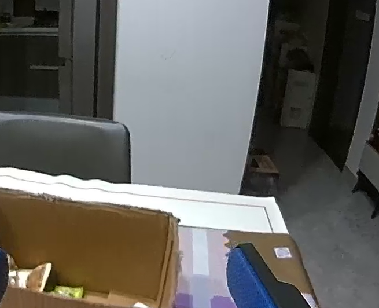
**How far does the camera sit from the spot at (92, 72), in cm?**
147.6 cm.

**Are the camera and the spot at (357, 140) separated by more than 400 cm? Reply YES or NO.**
NO.

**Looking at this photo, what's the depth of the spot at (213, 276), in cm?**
51.5 cm.

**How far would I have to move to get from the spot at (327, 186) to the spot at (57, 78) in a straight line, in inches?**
102.5 in.

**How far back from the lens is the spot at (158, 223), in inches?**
15.4 in.

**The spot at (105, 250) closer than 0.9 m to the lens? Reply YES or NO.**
YES.

